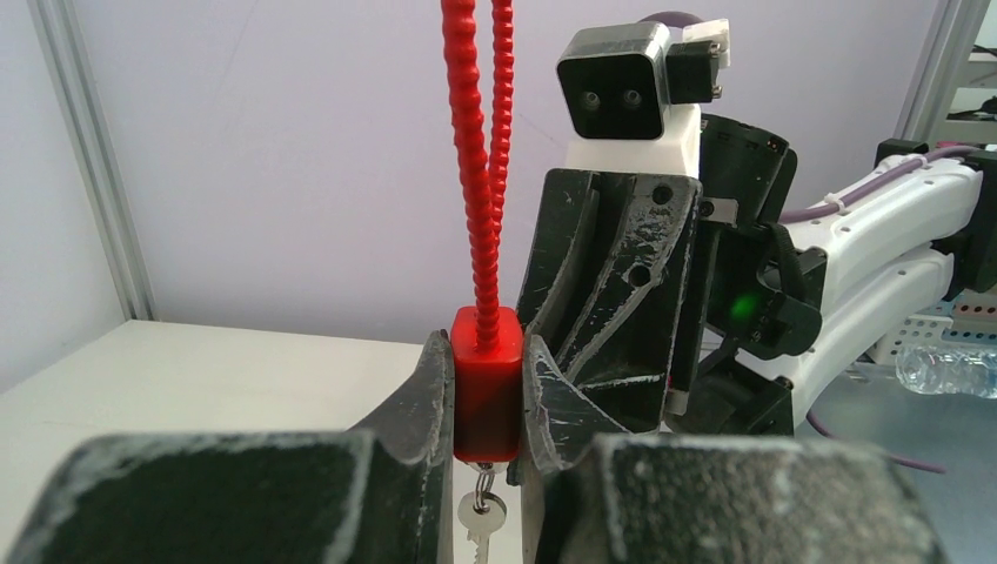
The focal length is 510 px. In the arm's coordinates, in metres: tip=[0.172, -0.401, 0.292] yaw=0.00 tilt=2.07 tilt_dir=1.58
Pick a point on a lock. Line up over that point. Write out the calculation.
Lock: pixel (484, 381)
Going straight down, the gripper lands at: (493, 343)
Gap right in the image ≈ -0.002 m
Gap up in the image ≈ -0.031 m
Image right, in the arm's axes = (cos(yaw), sin(yaw)) = (cos(0.00), sin(0.00)) = (1.000, 0.000)
Image up, in the arm's axes = (-sin(yaw), cos(yaw)) = (0.000, 1.000)
Move = gap right × image right + gap up × image up = -0.002 × (1.000, 0.000) + (-0.031) × (0.000, 1.000) = (-0.002, -0.031) m
Goal = tip + move = (0.172, -0.401) + (-0.002, -0.031) = (0.170, -0.432) m
Length of the move = √((-0.002)² + (-0.031)²) = 0.031 m
Lined up before moving (within 0.02 m)? 0.031 ≥ 0.02, so no
